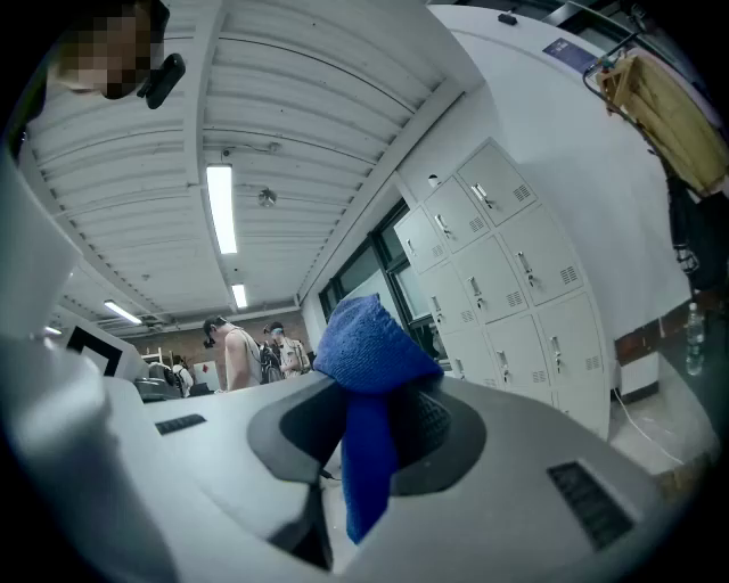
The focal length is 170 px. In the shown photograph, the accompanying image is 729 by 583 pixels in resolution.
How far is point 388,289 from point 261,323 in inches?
148.06

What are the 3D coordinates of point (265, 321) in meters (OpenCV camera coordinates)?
(-2.802, 0.968, 4.283)

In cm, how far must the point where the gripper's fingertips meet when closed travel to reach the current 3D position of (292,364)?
245.0

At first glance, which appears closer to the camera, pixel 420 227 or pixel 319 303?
pixel 420 227

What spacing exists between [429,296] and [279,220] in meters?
2.21

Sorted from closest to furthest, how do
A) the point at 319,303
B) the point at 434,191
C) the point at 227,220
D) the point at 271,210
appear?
the point at 434,191
the point at 227,220
the point at 271,210
the point at 319,303

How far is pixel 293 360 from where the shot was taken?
2126mm

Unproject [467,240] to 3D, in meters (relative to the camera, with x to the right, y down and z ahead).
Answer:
(0.587, -0.270, 0.915)

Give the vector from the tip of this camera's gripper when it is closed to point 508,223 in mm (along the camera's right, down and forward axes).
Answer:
(736, -379, 612)

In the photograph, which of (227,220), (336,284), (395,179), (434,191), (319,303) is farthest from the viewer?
(319,303)

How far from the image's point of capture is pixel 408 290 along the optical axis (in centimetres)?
236.0

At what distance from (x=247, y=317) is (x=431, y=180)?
482.6cm

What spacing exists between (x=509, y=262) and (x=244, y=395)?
1.06 m

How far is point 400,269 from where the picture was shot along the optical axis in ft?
7.92

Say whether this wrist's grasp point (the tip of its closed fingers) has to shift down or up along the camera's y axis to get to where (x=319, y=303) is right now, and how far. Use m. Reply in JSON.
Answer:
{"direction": "down", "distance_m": 0.394}

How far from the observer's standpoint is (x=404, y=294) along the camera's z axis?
241.4cm

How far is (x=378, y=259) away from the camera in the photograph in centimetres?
262.0

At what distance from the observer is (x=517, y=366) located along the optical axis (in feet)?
2.39

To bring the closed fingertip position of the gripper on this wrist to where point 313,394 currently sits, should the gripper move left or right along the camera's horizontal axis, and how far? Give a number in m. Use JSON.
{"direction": "left", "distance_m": 0.017}

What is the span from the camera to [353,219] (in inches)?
97.04

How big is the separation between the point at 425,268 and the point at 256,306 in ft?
14.74

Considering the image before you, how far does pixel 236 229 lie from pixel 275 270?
1.39 meters

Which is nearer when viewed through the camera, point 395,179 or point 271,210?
point 395,179

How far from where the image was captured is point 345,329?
9.0cm

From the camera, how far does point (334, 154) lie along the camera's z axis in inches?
62.58

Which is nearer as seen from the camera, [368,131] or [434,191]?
[434,191]

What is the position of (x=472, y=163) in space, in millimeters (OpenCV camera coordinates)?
(613, -725, 793)
